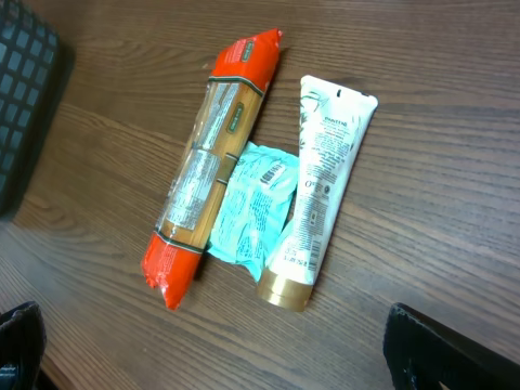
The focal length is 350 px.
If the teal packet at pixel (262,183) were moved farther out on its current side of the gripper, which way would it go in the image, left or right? Right.
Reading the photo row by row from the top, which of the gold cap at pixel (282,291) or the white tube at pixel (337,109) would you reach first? The white tube.
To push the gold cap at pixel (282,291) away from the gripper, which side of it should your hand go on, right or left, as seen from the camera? Left.
